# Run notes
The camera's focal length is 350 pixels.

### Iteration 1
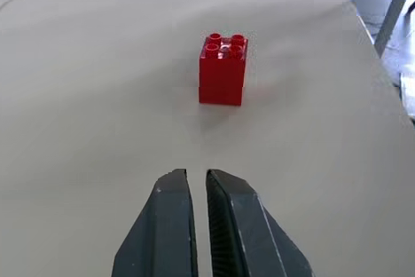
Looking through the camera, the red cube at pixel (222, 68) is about 9.6 inches away.

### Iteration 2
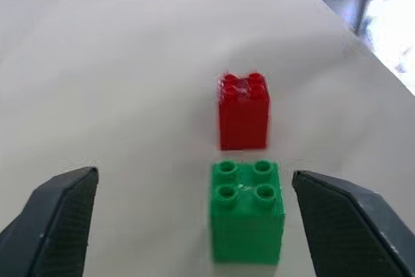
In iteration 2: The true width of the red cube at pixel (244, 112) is 1.3 inches.
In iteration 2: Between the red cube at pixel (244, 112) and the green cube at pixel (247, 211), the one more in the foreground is the green cube.
